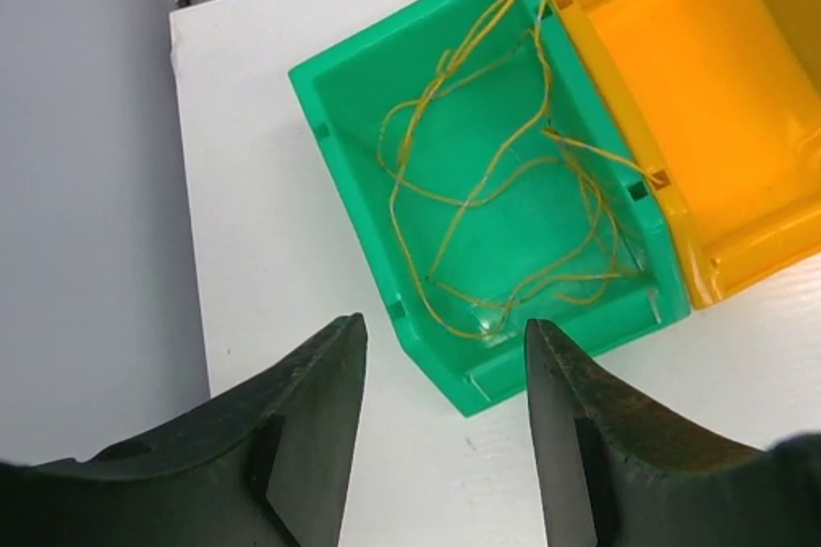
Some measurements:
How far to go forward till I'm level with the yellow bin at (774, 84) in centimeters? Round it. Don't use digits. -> nineteen centimetres
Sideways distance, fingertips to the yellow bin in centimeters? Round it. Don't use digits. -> right sixteen centimetres
